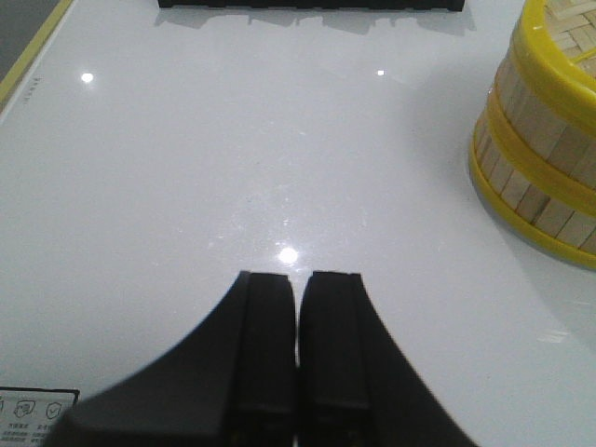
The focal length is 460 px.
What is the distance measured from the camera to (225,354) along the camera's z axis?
78mm

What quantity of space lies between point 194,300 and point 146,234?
0.079 m

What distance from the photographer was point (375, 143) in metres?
0.454

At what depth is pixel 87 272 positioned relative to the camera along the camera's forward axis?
36.8 cm

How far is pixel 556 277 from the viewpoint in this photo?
1.181ft

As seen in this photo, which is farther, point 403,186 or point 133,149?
point 133,149

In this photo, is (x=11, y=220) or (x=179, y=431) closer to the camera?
(x=179, y=431)

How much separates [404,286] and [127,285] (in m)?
0.218

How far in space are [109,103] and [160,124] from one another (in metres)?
0.070

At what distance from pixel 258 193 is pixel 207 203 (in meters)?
0.047

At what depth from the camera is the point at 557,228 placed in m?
0.356

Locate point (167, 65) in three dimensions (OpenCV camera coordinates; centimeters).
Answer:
(-15.5, -16.1, 53.9)

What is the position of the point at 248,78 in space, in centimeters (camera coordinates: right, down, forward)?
(-5.8, -14.1, 52.1)

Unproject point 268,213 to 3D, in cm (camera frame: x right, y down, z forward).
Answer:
(-2.7, 1.0, 40.2)

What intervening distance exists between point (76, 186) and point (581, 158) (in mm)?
411

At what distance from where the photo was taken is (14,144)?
1.511ft

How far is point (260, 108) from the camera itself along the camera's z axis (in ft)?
1.603

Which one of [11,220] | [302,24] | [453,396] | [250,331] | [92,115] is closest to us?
[250,331]

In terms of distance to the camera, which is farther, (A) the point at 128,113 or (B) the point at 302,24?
(B) the point at 302,24

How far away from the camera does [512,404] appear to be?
30.3cm

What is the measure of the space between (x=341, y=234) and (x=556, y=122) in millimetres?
177

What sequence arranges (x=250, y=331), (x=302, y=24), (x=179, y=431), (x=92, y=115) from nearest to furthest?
(x=179, y=431), (x=250, y=331), (x=92, y=115), (x=302, y=24)

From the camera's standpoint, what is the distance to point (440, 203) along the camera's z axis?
407mm
